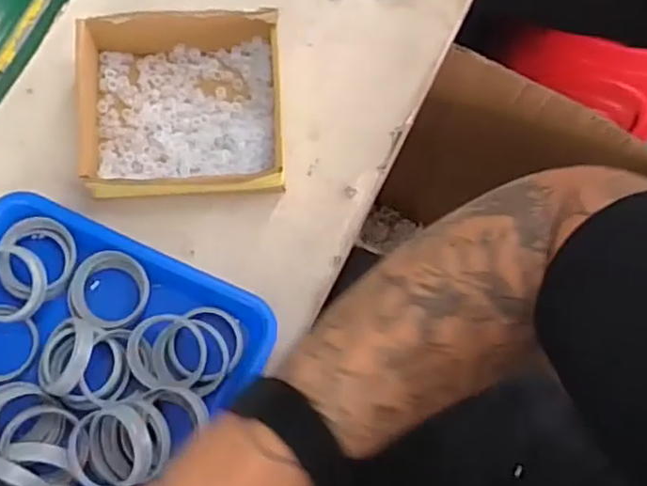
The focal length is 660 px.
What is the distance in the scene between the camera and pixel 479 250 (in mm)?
314

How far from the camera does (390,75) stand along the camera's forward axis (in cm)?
60.7

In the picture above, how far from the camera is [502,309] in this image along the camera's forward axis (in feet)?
1.031

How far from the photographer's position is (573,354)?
392 mm

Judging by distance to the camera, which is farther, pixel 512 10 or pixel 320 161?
pixel 512 10

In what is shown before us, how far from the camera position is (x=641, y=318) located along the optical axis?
34.2 cm

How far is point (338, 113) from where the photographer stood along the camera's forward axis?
59.6cm

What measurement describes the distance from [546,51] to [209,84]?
61.8 cm

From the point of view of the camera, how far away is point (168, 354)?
1.680 ft

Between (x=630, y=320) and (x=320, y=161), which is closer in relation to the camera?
(x=630, y=320)

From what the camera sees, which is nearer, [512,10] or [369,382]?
[369,382]

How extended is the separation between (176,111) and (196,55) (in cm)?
5.6

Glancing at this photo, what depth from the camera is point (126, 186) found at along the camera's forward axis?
20.28 inches

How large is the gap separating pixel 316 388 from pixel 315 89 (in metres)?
0.368

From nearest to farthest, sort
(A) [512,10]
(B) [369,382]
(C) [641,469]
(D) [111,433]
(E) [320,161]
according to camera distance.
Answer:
1. (B) [369,382]
2. (C) [641,469]
3. (D) [111,433]
4. (E) [320,161]
5. (A) [512,10]

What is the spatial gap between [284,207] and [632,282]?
0.952 feet

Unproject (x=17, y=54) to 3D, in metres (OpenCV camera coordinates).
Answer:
(-0.269, -0.163, 0.586)

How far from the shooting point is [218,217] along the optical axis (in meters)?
0.560

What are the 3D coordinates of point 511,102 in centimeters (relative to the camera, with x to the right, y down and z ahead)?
(24.6, -18.2, 90.4)

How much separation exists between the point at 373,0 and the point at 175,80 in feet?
0.647

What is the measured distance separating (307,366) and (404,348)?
45 millimetres

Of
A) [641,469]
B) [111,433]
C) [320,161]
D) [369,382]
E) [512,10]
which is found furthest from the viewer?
[512,10]

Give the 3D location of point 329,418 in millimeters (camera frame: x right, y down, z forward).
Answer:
(2, 78, 287)
